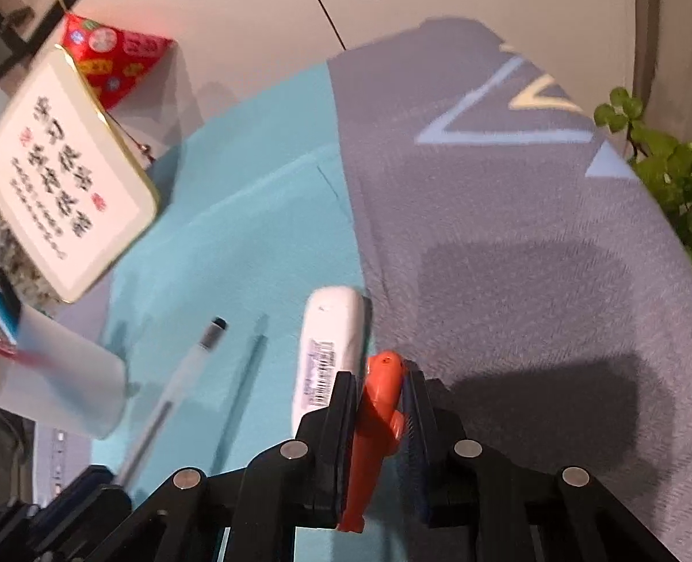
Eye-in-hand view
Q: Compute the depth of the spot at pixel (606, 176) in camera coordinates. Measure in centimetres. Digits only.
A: 13.9
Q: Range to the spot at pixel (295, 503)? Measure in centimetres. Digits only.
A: 6.5
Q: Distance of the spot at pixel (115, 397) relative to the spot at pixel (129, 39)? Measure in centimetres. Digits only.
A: 50.3
